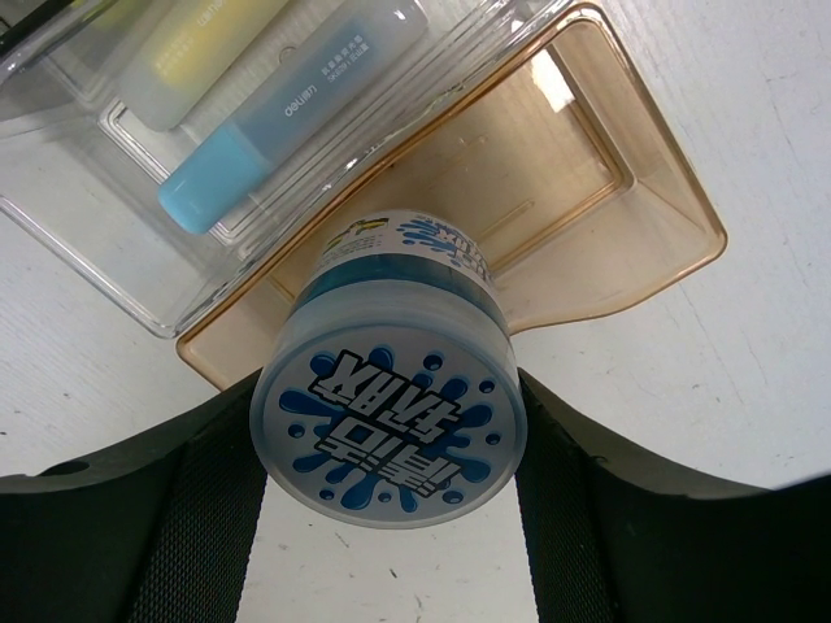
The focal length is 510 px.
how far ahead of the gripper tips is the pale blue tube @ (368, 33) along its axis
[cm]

9.7cm

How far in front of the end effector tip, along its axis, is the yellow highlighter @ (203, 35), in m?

0.097m

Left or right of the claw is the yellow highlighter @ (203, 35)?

left

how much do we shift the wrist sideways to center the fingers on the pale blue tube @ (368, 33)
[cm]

1.0cm left

